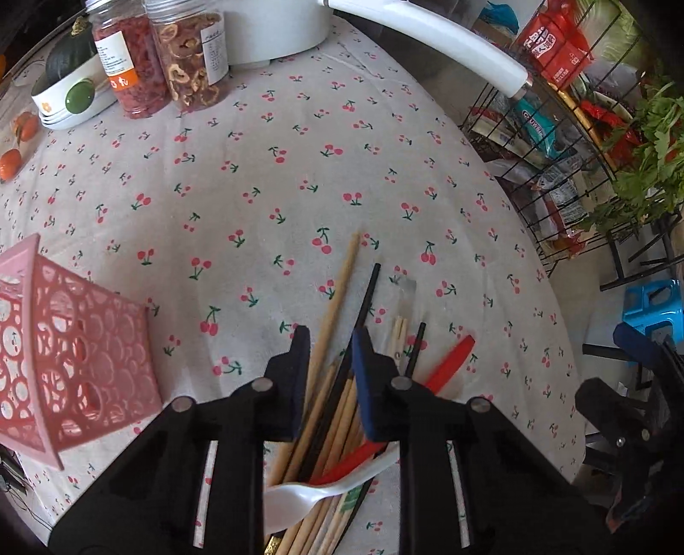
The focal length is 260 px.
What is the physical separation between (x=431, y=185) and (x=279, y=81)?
17.7cm

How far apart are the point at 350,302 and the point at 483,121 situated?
0.37m

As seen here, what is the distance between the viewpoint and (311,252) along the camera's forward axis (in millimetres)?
164

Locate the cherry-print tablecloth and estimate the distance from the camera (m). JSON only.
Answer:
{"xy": [265, 179], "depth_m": 0.174}

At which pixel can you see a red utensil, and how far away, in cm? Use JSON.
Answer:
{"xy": [449, 359], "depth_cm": 15.3}

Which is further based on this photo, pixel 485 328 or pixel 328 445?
pixel 485 328

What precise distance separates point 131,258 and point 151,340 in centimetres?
5.8

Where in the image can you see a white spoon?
(299, 498)

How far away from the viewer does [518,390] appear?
0.15 metres

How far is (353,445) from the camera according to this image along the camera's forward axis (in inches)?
5.06

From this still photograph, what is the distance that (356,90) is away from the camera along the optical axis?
22.1cm

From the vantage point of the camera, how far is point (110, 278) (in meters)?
0.13

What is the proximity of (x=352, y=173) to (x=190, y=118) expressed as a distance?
0.15 m

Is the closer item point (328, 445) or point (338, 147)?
point (328, 445)

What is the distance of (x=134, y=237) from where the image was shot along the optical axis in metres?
0.14

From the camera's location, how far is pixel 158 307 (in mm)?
137

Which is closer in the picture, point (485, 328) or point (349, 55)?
point (485, 328)

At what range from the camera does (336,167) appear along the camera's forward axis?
187 millimetres

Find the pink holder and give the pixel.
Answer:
(73, 363)

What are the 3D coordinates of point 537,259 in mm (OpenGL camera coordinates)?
(198, 9, -194)

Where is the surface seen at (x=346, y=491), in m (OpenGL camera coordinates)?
(0.010, -0.134, -0.115)
